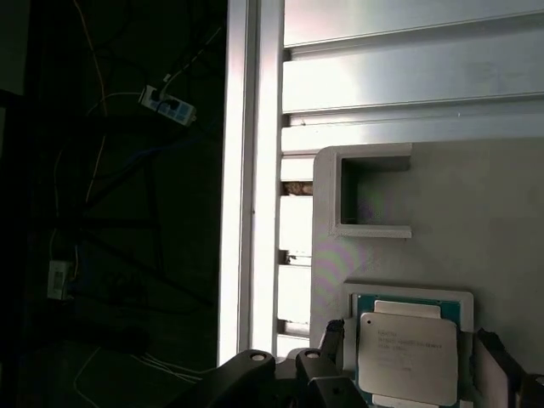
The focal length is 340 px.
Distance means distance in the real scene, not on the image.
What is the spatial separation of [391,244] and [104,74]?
4.156ft

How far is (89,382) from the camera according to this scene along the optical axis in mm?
1121

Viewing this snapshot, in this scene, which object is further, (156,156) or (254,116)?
(156,156)

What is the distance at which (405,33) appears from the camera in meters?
0.16

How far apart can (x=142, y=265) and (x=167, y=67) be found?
63.3cm

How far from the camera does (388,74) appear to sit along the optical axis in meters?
0.16

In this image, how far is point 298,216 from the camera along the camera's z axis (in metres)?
0.18

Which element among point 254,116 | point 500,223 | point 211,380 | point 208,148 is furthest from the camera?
point 208,148

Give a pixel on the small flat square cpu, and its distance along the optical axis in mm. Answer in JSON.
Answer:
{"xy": [407, 360], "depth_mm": 140}

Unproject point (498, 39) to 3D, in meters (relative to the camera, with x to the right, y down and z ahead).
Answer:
(0.101, -0.076, 0.148)

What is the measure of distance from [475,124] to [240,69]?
0.404 ft

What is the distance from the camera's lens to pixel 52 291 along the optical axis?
1179 mm

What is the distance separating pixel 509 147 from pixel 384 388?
0.381 feet

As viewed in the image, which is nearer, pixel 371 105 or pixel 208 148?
pixel 371 105

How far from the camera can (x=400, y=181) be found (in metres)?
0.15

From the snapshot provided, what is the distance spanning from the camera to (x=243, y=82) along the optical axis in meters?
0.19

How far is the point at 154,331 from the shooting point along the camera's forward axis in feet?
3.43

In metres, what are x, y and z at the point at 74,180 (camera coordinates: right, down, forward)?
(-0.691, -0.105, 1.179)
